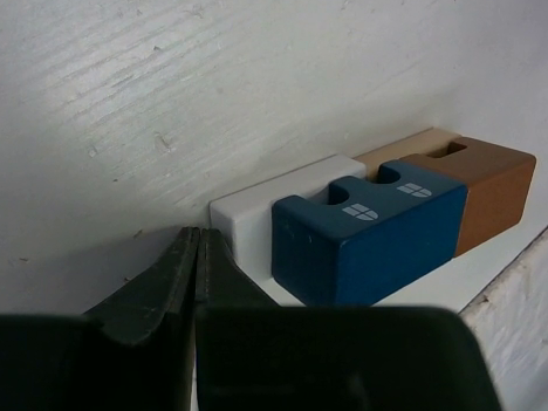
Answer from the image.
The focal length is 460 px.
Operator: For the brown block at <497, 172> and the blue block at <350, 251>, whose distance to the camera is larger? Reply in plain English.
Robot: The brown block lies farther out.
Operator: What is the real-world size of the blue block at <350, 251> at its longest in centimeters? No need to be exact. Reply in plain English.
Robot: 7cm end to end.
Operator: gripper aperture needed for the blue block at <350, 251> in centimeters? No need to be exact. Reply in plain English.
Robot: 4cm wide.
